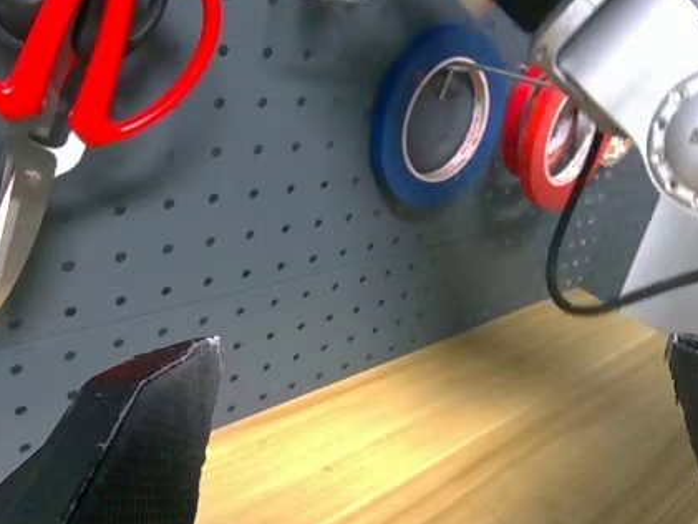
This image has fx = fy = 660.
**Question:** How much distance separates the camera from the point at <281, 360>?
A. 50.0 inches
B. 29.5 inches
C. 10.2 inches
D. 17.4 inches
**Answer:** D. 17.4 inches

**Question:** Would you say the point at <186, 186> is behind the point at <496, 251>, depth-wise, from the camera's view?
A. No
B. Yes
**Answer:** A. No

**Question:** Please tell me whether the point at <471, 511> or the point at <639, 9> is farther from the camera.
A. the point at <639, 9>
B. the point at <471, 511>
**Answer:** B. the point at <471, 511>

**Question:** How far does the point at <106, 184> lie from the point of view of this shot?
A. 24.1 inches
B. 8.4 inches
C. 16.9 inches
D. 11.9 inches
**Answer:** D. 11.9 inches

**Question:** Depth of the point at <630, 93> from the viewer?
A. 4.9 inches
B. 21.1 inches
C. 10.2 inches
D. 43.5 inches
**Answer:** C. 10.2 inches

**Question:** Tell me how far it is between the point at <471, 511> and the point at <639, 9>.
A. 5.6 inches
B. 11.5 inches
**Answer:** B. 11.5 inches

